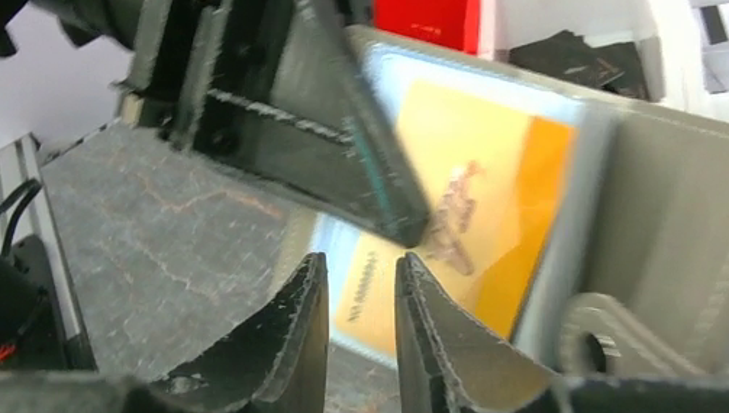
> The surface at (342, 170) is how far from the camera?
19.6 cm
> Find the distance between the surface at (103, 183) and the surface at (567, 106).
52.8 cm
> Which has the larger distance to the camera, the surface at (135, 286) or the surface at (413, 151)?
the surface at (135, 286)
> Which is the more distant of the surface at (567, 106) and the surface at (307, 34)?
the surface at (307, 34)
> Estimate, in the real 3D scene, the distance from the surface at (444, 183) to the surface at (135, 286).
36.6 cm
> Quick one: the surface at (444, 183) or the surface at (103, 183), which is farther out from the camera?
the surface at (103, 183)
